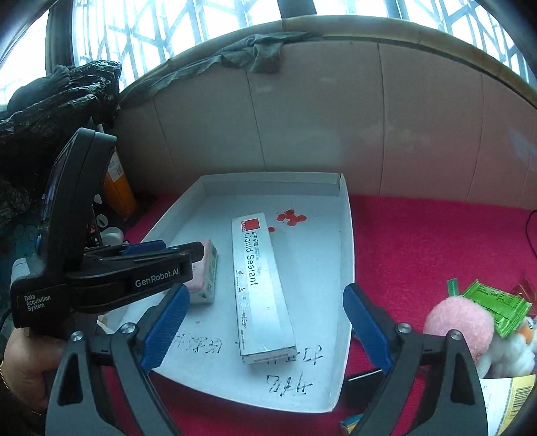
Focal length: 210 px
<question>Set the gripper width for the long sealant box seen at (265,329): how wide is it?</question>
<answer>The span of the long sealant box seen at (265,329) from edge to edge is 4.0 cm.</answer>
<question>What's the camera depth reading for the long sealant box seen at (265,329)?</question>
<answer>The distance between the lens and the long sealant box seen at (265,329) is 14.7 cm.</answer>
